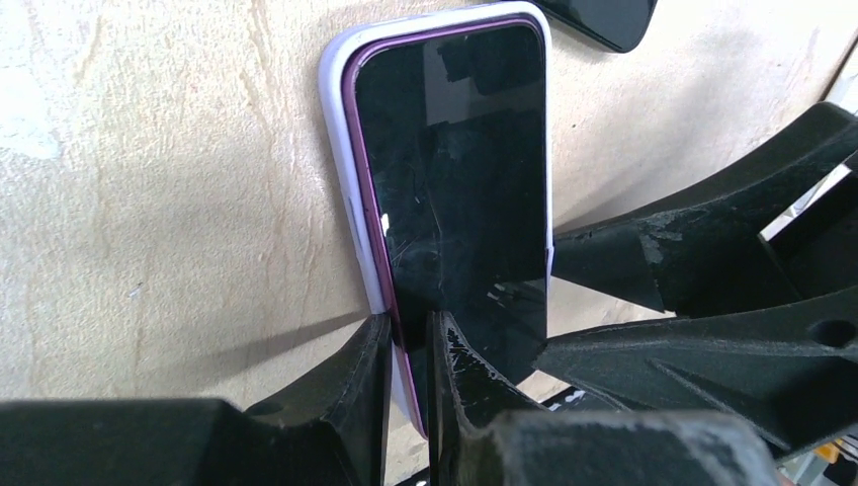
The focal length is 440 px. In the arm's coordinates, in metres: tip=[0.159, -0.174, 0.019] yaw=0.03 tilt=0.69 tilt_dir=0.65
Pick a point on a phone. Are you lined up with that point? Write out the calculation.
Phone: at (433, 80)
Spot straight below the gripper: (412, 320)
Offset right in the image ≈ 0.009 m
Offset up in the image ≈ 0.077 m
Image right, in the arm's axes = (cos(yaw), sin(yaw)) = (cos(0.03), sin(0.03)) = (1.000, 0.030)
Image up, in the arm's axes = (-sin(yaw), cos(yaw)) = (-0.030, 1.000)
Move = offset right · image right + offset up · image up = 0.009 · (1.000, 0.030) + 0.077 · (-0.030, 1.000) = (0.007, 0.077) m
Goal = tip + move = (0.159, -0.174) + (0.007, 0.077) = (0.166, -0.097) m
Length of the move = √(0.007² + 0.077²) = 0.077 m
Lined up (within 0.02 m)? 0.077 ≥ 0.02, so no
